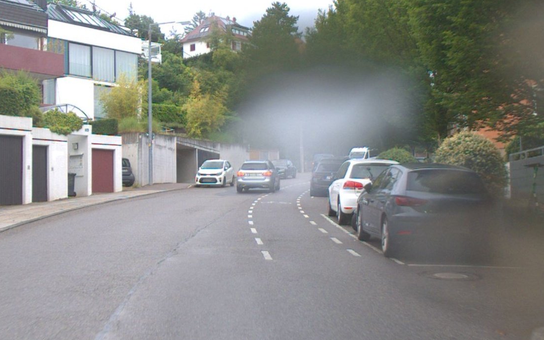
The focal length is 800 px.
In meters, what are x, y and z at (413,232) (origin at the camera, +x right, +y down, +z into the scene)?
(2.12, 0.89, 12.12)

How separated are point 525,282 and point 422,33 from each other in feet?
17.5

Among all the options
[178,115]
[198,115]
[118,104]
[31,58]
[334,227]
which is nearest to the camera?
[334,227]

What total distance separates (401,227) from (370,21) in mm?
11056

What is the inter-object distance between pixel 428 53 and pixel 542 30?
226cm

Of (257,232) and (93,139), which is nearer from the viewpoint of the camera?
(257,232)

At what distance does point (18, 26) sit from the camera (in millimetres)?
42107

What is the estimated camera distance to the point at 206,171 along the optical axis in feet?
145

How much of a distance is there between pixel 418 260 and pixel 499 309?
12.3 feet

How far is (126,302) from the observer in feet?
27.5

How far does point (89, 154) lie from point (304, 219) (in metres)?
16.8

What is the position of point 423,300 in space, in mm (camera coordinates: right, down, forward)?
(1678, 1374, 9011)

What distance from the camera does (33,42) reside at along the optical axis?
44.2 m

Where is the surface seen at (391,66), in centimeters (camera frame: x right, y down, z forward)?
(307, -254, 2079)

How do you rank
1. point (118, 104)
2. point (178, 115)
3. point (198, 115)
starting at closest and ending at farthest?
1. point (118, 104)
2. point (198, 115)
3. point (178, 115)

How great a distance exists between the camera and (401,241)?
12356 mm

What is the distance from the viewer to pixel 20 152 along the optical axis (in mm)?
26810

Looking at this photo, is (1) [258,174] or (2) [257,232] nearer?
(2) [257,232]

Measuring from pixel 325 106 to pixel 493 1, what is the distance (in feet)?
99.0

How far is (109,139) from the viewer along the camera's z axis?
128 feet

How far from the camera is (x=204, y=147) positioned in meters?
56.4

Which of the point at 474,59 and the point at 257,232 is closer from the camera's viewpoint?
the point at 474,59

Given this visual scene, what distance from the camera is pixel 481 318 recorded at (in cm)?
804
